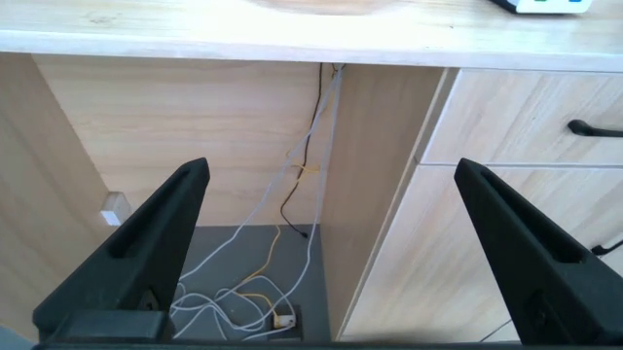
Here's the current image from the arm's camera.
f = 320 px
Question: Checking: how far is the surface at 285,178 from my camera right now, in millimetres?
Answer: Depth: 1047 millimetres.

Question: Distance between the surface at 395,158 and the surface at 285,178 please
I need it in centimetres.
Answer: ~61.1 centimetres

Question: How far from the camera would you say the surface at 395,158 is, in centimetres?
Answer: 47.2 centimetres from the camera.

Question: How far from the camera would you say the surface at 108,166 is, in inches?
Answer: Maybe 38.5 inches.

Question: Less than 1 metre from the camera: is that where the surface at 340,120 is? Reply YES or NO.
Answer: YES

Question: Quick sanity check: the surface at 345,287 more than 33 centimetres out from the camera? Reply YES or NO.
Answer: YES

